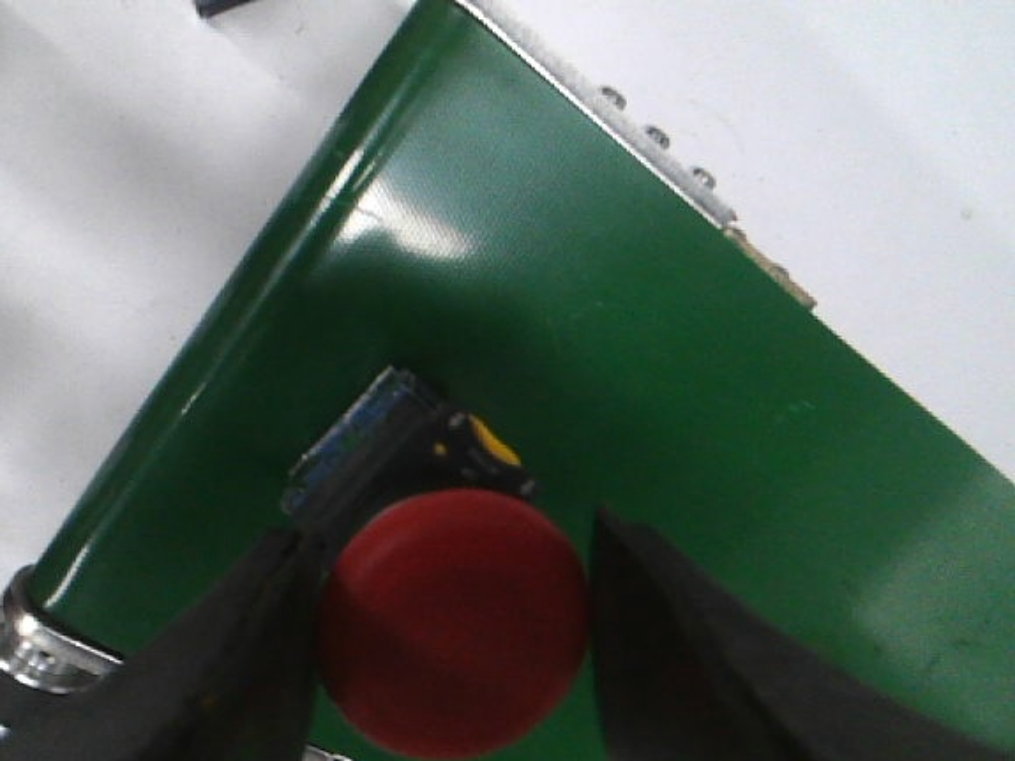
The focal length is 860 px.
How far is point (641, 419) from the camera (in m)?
0.198
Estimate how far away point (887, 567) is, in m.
0.226
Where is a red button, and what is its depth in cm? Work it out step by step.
Pixel: (452, 640)
Edges: (452, 489), (452, 758)
Size in pixels = 758 − 489 = 269 px
True size ≈ 3.7 cm
Distance from the camera = focal length × true size ÷ size in pixels = 860 × 3.7 ÷ 269 = 11.8 cm
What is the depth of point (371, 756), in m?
0.207
